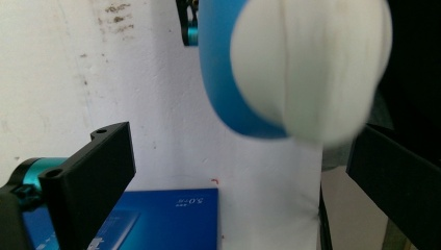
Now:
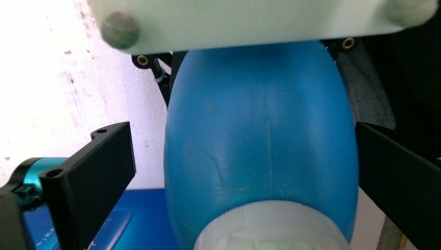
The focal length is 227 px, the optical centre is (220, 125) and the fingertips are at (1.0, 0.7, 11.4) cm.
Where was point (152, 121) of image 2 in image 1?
[161, 123]
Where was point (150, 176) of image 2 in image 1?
[157, 177]
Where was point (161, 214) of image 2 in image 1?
[168, 213]
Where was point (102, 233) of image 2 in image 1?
[110, 232]
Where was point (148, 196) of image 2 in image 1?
[154, 196]
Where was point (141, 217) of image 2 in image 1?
[148, 216]
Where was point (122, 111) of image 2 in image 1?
[132, 113]
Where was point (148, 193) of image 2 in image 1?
[154, 194]
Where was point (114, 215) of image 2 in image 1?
[121, 214]
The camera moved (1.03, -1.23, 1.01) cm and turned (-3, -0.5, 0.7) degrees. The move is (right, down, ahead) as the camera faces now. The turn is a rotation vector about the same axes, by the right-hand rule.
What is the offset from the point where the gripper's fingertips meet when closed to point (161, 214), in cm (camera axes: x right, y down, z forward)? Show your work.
Same point in image 1: (168, 213)
Lens distortion: small
With the camera's turn undone = (168, 213) rotated by (3, 0.5, -0.7) degrees = (172, 200)
Disparity in y = 200 - 214 = -14 px
Pixels from centre = 200 - 125 = 75 px
Depth = (focal length * move down - pixels from centre * move ahead) / disparity = (227 * (-1.23) - 75 * 1.01) / (-14) = (-279.21 - 75.75) / (-14) = -354.96 / (-14) = 25.4 cm
Right of the camera = (x - centre x) * depth / focal length = (161 - 220) * 25.4 / 227 = -6.6 cm
Down from the camera = (y - centre y) * depth / focal length = (214 - 125) * 25.4 / 227 = 10.0 cm
From the fingertips = (right, down, depth) - fingertips = (-6.6, 10.0, 25.4) - (1.0, 0.7, 11.4) = (-7.6, 9.3, 14.0) cm
Between the fingers? no
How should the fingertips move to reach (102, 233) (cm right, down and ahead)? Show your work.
Same point in image 1: (110, 232)
Lens distortion: small
With the camera's turn undone = (110, 232) rotated by (3, 0.5, -0.7) degrees = (116, 219)
Disparity in x = 116 - 102 = 14 px
Pixels from centre = 116 - 220 = -104 px
Depth = (focal length * move right - pixels from centre * move ahead) / disparity = (227 * 1.03 - (-104) * 1.01) / 14 = (233.81 - (-105.04)) / 14 = 338.85 / 14 = 24.2 cm
Right of the camera ≈ -12.8 cm
Down from the camera ≈ 11.7 cm
From the fingertips = (right, down, depth) - fingertips = (-12.8, 11.7, 24.2) - (1.0, 0.7, 11.4) = (-13.8, 11.0, 12.8) cm
Between the fingers? no
